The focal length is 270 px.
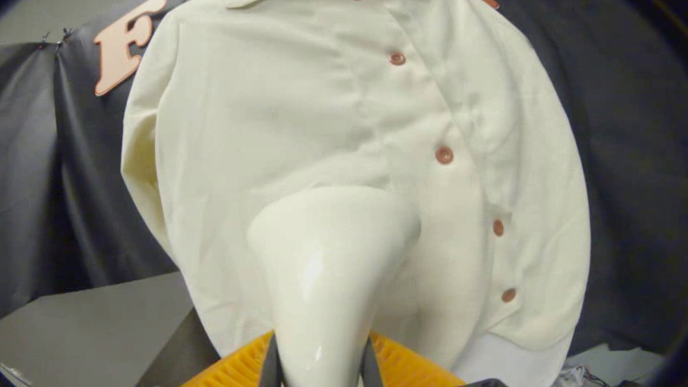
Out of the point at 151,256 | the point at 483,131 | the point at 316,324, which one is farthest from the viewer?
the point at 151,256

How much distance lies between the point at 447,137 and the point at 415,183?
0.053 metres

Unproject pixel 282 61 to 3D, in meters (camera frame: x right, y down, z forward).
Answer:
(-0.047, -0.126, 0.196)

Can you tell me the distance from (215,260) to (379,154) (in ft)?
0.511

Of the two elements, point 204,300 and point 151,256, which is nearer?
point 204,300

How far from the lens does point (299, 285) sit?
0.381ft

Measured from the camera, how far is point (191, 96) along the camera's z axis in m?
0.188

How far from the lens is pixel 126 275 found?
0.489 metres

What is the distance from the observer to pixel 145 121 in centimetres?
17.7

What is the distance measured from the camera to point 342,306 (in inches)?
4.37

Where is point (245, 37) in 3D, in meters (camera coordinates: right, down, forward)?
(-0.083, -0.161, 0.193)

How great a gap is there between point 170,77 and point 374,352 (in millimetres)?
280

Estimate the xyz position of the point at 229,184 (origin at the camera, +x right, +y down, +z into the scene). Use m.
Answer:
(-0.084, -0.009, 0.189)

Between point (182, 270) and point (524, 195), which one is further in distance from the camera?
point (524, 195)

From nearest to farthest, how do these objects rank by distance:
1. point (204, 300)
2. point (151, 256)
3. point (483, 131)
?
point (204, 300)
point (483, 131)
point (151, 256)

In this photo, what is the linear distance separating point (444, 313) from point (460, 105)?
0.651ft

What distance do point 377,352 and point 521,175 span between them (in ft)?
0.699

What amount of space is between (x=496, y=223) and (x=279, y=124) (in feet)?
0.662

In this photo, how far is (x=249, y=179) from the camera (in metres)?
0.190

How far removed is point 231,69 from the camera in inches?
7.54

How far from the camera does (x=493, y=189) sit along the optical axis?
212mm

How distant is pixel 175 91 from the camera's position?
0.612 ft
